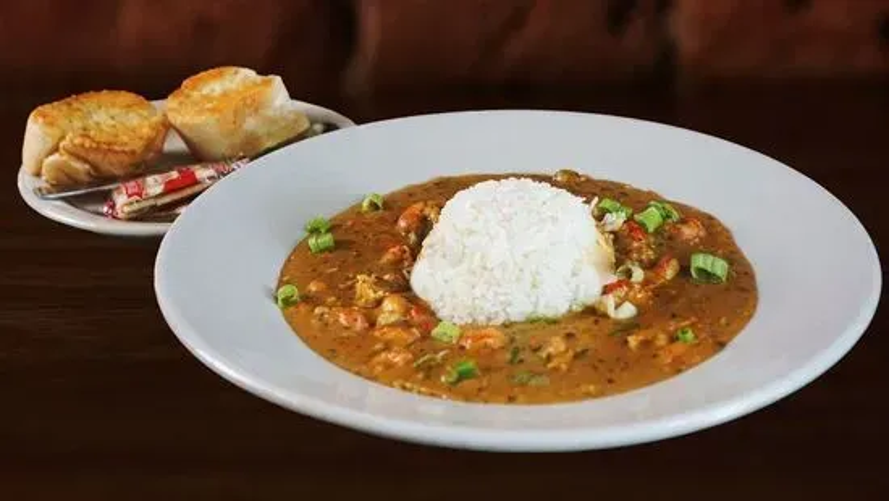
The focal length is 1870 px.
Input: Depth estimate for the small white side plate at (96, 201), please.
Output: It's roughly 88.9 centimeters from the lens.
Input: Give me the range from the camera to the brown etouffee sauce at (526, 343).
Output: I'd say 76.0 centimeters.
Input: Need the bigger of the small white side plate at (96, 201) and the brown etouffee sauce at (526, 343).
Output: It'd be the brown etouffee sauce.
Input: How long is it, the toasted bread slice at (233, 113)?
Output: I'd put the toasted bread slice at (233, 113) at 7.1 centimeters.
